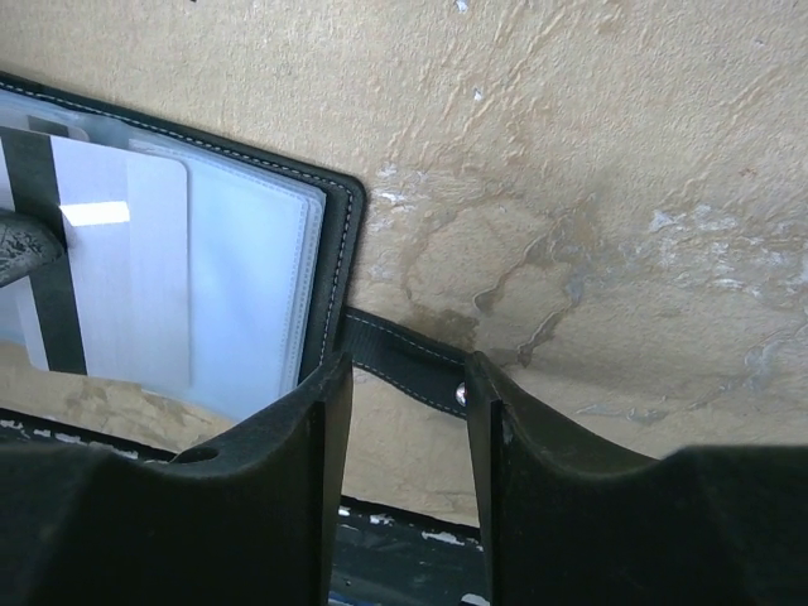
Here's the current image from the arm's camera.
(1) Do we move right or left to line up with the card located at x=105, y=309?
(A) right (B) left
Solution: (B) left
(2) how far forward along the approach axis is the card located at x=105, y=309 relative to the finger tips
(A) 2.6 cm (B) 4.9 cm (C) 9.4 cm (D) 17.9 cm
Solution: (A) 2.6 cm
